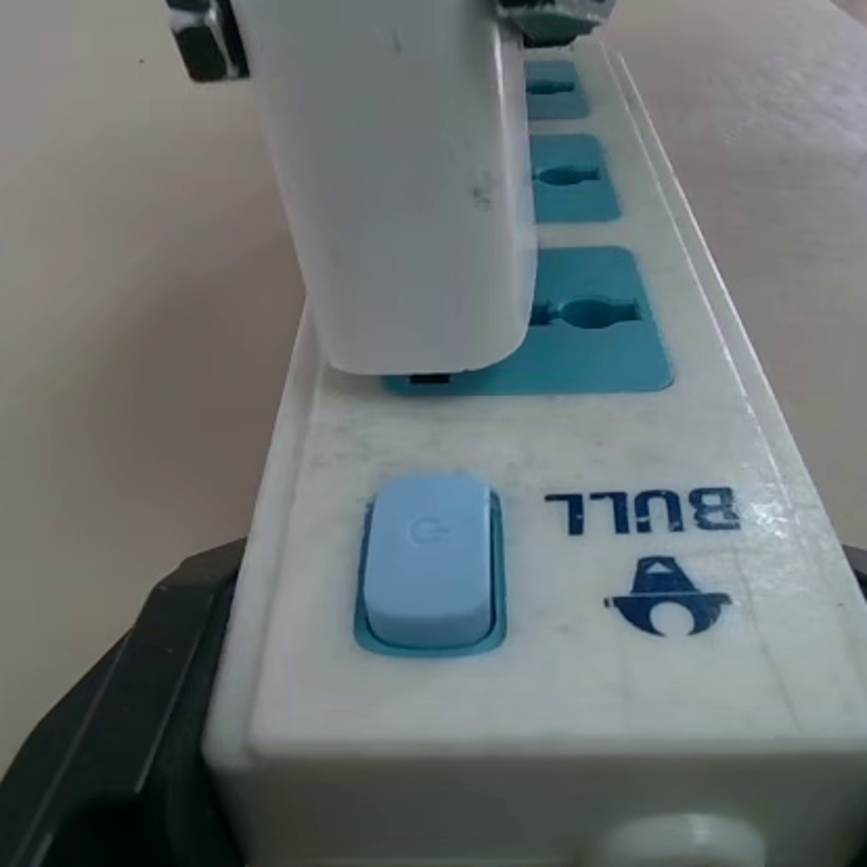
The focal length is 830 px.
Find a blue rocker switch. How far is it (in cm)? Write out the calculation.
Location: (430, 562)
Endpoints: (363, 561), (493, 561)
Size in pixels = 493 - 363 = 130 px
Real size ≈ 1.1 cm
Distance = focal length × real size / size in pixels = 830 × 1.1 / 130 = 7.0 cm
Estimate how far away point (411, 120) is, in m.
0.072
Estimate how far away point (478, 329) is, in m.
0.088
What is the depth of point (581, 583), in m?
0.075
